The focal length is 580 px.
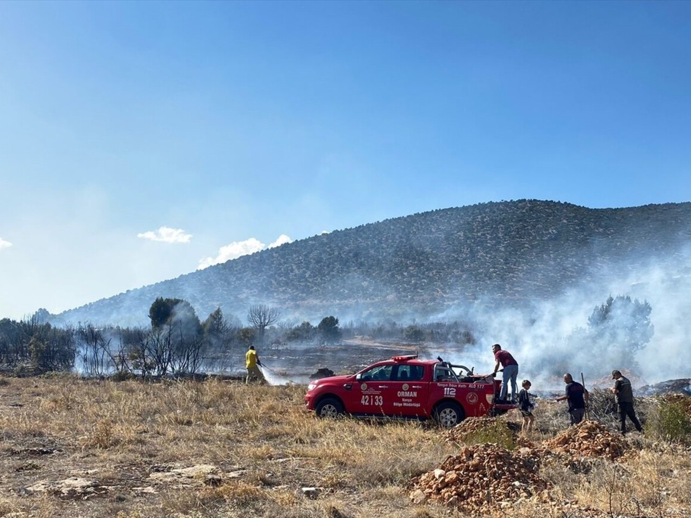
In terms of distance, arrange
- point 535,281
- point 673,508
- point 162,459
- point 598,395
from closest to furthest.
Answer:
point 673,508
point 162,459
point 598,395
point 535,281

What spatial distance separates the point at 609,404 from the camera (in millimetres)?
13474

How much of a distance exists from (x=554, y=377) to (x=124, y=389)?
63.5 feet

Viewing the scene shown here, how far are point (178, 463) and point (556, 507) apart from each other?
553cm

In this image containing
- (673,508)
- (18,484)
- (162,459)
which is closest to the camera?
(673,508)

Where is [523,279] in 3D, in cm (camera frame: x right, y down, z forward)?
(1715, 198, 5567)

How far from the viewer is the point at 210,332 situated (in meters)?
39.9

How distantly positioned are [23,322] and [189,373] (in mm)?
18000

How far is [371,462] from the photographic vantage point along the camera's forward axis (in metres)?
8.09

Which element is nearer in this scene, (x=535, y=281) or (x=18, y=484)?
(x=18, y=484)

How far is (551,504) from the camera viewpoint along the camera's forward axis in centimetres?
610

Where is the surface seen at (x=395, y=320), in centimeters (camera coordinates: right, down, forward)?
(499, 622, 5784)

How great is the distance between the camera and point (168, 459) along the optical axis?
354 inches

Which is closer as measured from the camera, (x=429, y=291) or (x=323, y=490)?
(x=323, y=490)

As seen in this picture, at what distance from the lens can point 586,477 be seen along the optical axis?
7444 mm

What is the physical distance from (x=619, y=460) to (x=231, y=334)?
3507 centimetres

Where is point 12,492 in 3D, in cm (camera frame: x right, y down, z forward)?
(-412, 289, 712)

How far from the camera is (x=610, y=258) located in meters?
55.2

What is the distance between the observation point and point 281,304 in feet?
225

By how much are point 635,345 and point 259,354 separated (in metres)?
23.0

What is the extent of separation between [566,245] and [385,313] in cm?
2026

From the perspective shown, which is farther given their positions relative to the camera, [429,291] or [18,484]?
[429,291]

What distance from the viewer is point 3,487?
7327mm
